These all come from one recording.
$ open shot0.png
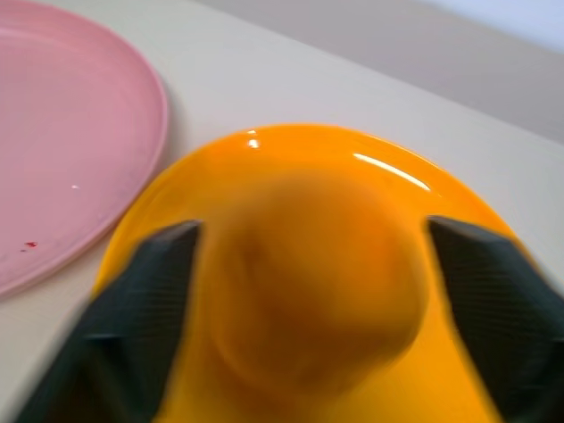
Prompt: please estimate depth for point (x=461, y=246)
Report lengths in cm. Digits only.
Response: 8.4

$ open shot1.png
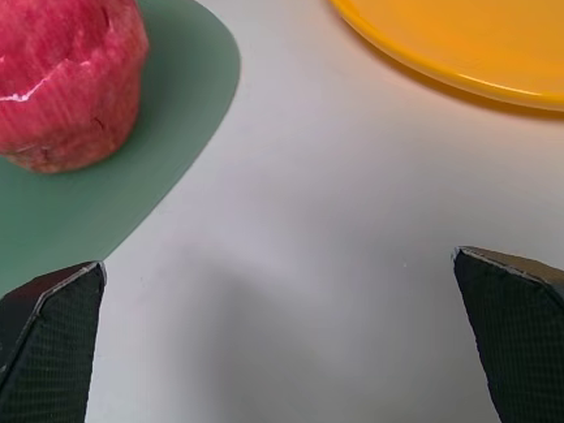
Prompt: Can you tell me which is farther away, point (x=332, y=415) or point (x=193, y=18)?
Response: point (x=193, y=18)

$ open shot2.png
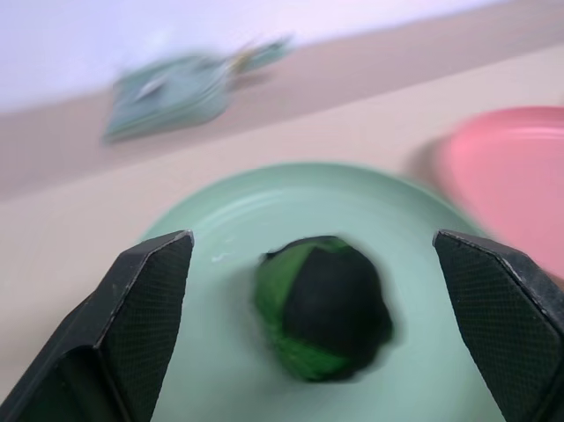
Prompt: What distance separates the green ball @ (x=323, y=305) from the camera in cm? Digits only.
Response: 12.8

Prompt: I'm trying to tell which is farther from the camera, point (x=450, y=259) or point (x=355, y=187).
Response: point (x=355, y=187)

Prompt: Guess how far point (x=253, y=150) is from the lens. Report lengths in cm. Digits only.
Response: 29.1

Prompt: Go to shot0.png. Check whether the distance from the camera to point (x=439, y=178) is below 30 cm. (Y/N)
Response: Y

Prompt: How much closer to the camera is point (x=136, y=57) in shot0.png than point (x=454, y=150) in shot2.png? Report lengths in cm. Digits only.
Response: 4.4

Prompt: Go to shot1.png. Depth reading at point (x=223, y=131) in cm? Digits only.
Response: 18.8

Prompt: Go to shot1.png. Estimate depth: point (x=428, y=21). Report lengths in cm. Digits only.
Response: 20.9

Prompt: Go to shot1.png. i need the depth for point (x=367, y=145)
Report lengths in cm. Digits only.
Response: 18.2

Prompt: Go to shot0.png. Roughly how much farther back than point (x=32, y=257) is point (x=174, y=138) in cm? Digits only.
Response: 5.6

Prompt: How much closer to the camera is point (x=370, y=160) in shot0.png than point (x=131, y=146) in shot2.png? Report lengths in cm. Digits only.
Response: 11.0

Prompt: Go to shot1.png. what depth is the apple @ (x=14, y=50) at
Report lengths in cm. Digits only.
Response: 12.5

